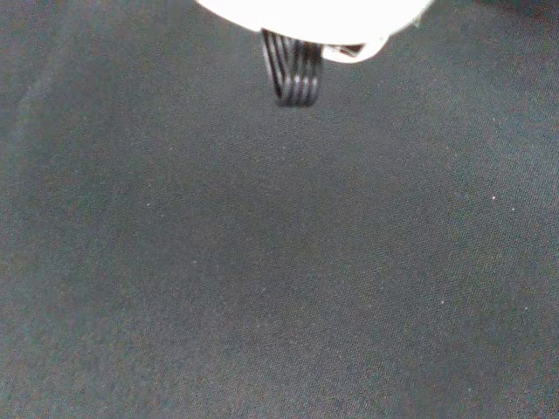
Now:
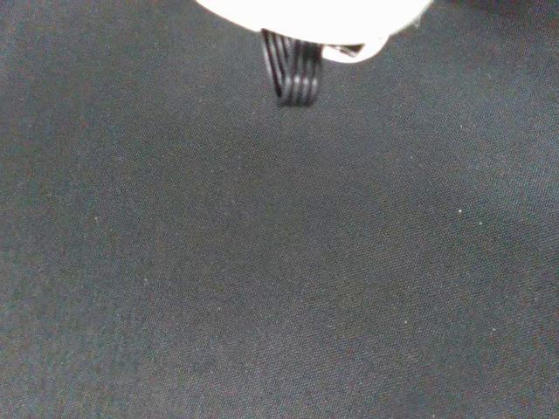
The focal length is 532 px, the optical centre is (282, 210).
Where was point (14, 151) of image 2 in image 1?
[67, 141]
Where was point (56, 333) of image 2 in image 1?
[108, 312]
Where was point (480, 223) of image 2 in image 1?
[514, 208]
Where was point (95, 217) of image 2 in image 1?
[145, 204]
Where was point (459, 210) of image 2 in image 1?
[493, 197]
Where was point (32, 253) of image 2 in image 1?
[85, 237]
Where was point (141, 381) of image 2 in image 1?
[190, 358]
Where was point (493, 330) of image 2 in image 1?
[526, 309]
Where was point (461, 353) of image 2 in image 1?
[496, 331]
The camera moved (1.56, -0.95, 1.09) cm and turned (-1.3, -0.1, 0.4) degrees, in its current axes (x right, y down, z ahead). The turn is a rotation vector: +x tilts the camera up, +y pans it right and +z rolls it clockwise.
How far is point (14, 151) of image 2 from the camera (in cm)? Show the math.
In image 1: (67, 141)
Lens distortion: small
Without the rotation = (67, 141) rotated by (1.3, 0.1, -0.4) degrees = (67, 130)
Parallax in x = 67 - 14 = 53 px
Pixels from centre = 67 - 282 = -215 px
Depth = (focal length · move right - pixels from centre · move ahead) / parallax = (532 · 1.56 - (-215) · 1.09) / 53 = (829.92 - (-234.35)) / 53 = 1064.27 / 53 = 20.1 cm
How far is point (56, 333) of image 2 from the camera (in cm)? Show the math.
In image 1: (108, 312)
Lens distortion: small
Without the rotation = (108, 312) rotated by (1.3, 0.1, -0.4) degrees = (110, 301)
Parallax in x = 110 - 56 = 54 px
Pixels from centre = 110 - 282 = -172 px
Depth = (focal length · move right - pixels from centre · move ahead) / parallax = (532 · 1.56 - (-172) · 1.09) / 54 = (829.92 - (-187.48)) / 54 = 1017.4 / 54 = 18.8 cm
